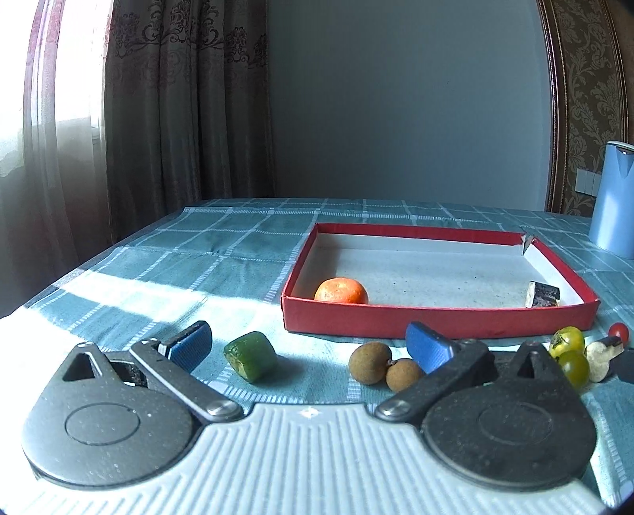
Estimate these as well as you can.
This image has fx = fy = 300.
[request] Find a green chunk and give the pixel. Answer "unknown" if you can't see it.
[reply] column 251, row 355
